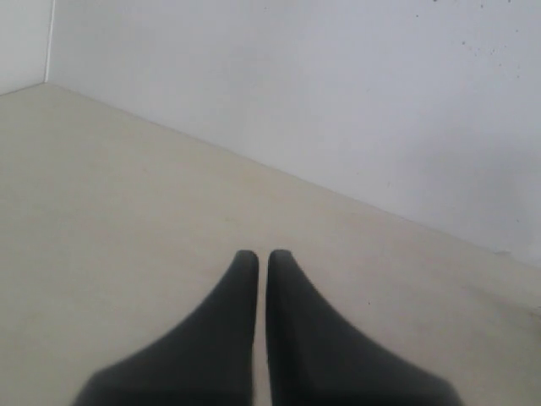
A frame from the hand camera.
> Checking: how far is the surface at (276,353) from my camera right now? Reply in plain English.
Roughly 0.077 m.
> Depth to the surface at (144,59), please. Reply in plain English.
0.683 m, roughly.
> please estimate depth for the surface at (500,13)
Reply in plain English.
Estimated at 0.576 m.
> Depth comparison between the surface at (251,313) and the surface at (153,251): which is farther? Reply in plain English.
That's the surface at (153,251).
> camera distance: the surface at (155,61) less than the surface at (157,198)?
No.
